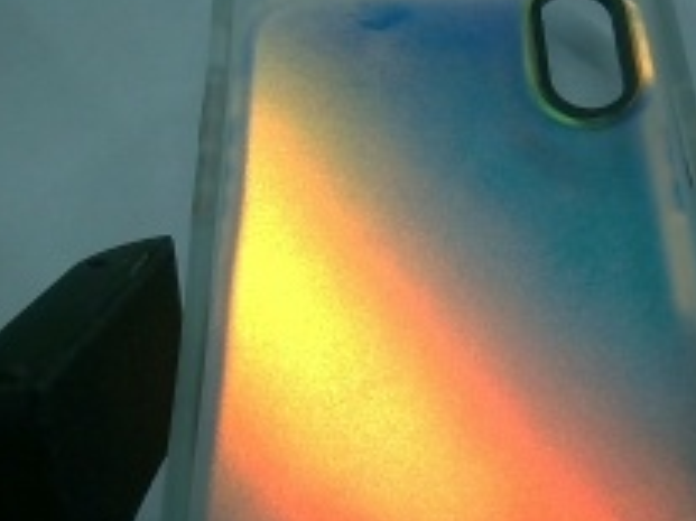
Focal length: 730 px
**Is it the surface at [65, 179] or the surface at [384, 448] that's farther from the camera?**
the surface at [65, 179]

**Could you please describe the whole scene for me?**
A phone case with clear edges fills much of the view, with a shimmering back that shifts from yellow and orange to teal and blue. It has a rounded cutout near the top right and rests against a plain, pale greyish surface. A dark, angular shape, probably a gripper finger, comes in from the left edge.

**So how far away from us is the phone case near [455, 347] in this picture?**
~8.6 cm

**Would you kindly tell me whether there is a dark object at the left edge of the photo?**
Yes, there is a dark, angular object at the left edge.

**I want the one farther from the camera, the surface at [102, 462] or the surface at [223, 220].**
the surface at [223, 220]

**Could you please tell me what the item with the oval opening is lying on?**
A plain, pale greyish surface.

